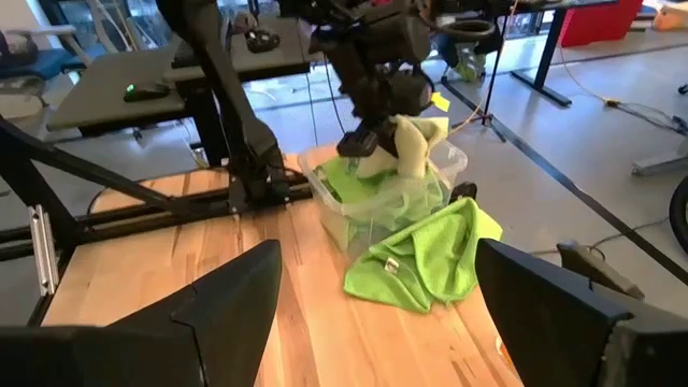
Between the spot at x=455, y=195 and the spot at x=290, y=292, what's the distance?
(A) 373 mm
(B) 173 mm
=> A
The spot at x=290, y=292 is less than 820 mm from camera, true?
(A) No
(B) Yes
=> B
Estimate the camera's range to the spot at x=270, y=285.
(A) 355 mm
(B) 183 mm
(C) 686 mm
(D) 95 mm
=> D
How far into the scene is the spot at x=367, y=127, counting from the camera?
(A) 507 mm
(B) 361 mm
=> A
Kindly provide the distance between the spot at x=173, y=84 and the spot at x=367, y=127.
(A) 835 mm
(B) 1345 mm
=> A
How far apart, point to point, are the spot at x=653, y=229 and the spot at x=270, y=285?
(A) 2316 mm
(B) 4694 mm
=> A
How far does the camera sit from the spot at x=653, y=229?
(A) 3109 mm
(B) 5435 mm
(C) 1779 mm
(D) 1017 mm
=> C
